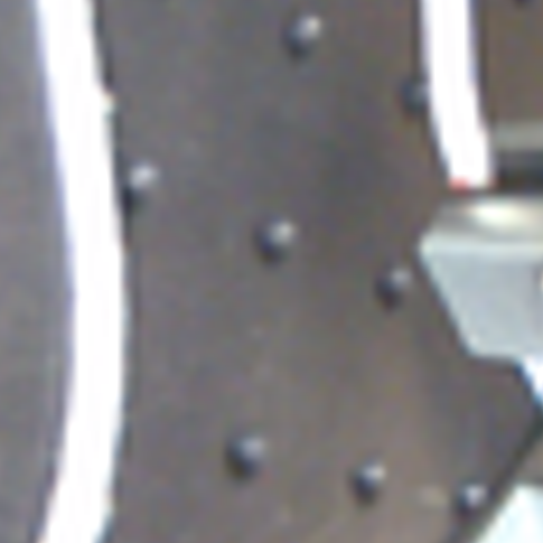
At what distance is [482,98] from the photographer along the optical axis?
176mm

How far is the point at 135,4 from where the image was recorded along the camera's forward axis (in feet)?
0.442

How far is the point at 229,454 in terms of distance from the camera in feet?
0.490

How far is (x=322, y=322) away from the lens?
0.505ft

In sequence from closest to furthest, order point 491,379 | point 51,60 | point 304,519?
point 51,60 → point 304,519 → point 491,379

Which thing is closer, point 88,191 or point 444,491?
point 88,191

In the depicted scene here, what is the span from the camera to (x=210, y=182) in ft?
0.466

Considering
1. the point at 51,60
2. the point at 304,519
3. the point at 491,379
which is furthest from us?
the point at 491,379

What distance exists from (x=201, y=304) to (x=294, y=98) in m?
0.029

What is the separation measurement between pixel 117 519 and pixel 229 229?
0.035 m

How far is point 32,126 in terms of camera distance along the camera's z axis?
0.414 feet

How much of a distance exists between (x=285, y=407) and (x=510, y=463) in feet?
0.174

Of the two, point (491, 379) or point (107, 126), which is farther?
point (491, 379)

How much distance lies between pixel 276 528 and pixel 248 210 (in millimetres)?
36

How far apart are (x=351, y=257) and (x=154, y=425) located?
0.130ft

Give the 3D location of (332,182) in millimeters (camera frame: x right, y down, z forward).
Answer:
(9, -10, 155)

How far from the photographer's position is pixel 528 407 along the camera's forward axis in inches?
7.21

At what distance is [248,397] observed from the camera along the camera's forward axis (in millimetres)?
146

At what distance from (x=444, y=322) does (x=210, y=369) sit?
0.156 ft

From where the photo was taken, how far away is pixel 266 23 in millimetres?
148

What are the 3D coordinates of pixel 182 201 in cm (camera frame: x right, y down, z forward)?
(-1.2, -0.7, 13.9)

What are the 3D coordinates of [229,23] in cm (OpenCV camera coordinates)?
(-0.6, -2.7, 14.4)
